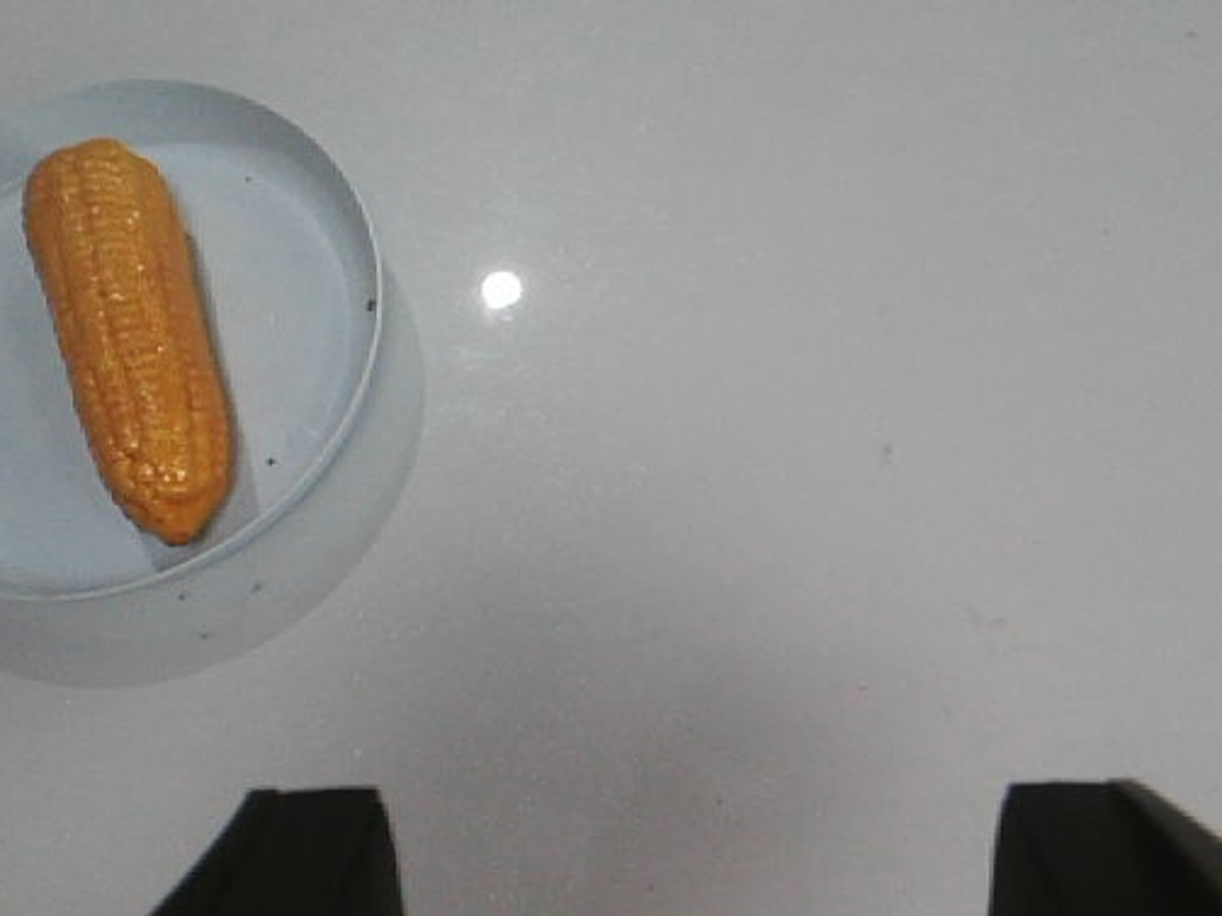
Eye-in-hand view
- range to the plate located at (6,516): 382 mm
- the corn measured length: 130 mm
